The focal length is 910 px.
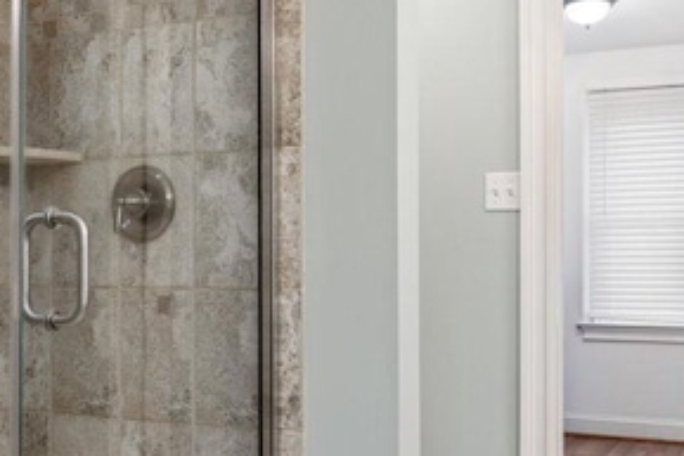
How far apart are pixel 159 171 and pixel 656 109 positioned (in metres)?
4.68

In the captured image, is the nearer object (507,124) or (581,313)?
(507,124)

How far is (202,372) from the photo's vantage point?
71.4 inches

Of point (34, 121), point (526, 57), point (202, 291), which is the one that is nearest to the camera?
point (34, 121)

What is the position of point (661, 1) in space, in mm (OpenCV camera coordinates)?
(1696, -1202, 4862)

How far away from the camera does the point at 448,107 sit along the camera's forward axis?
9.40 ft

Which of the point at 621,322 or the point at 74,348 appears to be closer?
the point at 74,348

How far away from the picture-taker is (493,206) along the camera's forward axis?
2.77 m

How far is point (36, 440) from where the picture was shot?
4.91ft

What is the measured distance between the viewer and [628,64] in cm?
584

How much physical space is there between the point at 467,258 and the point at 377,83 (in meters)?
1.02

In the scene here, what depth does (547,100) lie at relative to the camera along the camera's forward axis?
2.75 m

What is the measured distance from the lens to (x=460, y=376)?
278 cm

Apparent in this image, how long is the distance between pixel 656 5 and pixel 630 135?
107 cm

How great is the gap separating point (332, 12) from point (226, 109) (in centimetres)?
32

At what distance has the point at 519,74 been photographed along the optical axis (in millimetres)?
2746

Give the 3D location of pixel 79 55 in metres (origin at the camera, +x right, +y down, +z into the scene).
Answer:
(-0.44, -0.29, 1.55)

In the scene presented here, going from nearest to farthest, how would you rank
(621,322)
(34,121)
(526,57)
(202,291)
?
1. (34,121)
2. (202,291)
3. (526,57)
4. (621,322)

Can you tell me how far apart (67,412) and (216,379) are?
14.7 inches

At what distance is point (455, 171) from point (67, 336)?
1597 mm

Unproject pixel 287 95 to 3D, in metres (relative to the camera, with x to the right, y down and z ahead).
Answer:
(-0.12, -0.29, 2.00)

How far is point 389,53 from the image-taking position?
1.92 metres

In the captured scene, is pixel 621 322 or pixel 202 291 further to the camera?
pixel 621 322
